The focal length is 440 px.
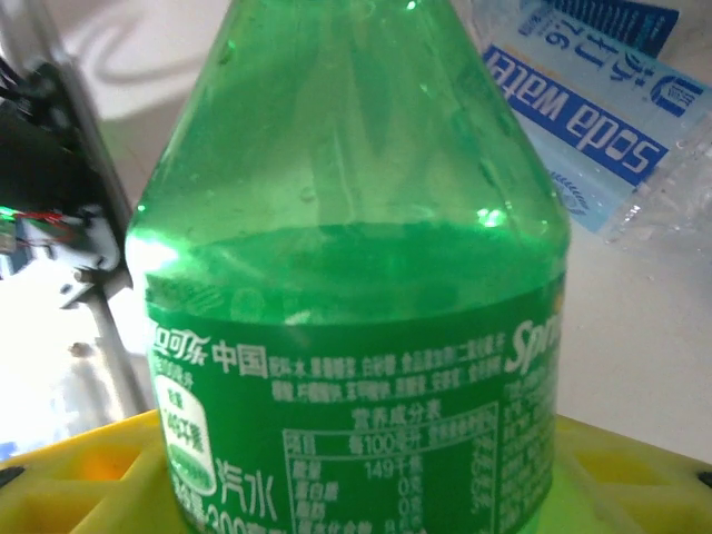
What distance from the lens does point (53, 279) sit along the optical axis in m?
0.313

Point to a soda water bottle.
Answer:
(601,121)

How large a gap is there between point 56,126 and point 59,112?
11 millimetres

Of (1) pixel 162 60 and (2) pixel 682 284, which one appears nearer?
(2) pixel 682 284

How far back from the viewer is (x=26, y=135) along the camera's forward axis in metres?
0.282

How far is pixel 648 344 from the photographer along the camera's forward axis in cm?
18.7

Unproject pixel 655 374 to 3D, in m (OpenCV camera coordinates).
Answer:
(0.128, 0.046, 0.184)

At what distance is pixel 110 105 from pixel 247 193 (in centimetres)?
34.6

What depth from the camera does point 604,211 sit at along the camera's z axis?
6.30 inches

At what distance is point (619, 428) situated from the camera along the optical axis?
0.186 m

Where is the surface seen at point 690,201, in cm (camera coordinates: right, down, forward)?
(11.4, -2.2, 14.6)

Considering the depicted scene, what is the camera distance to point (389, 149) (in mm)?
49

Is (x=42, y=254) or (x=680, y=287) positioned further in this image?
(x=42, y=254)

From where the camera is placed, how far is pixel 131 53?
0.325 metres

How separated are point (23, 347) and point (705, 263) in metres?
0.420

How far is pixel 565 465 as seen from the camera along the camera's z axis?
6.5 cm

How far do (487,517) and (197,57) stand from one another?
1.088ft

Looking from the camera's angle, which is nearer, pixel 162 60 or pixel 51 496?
pixel 51 496
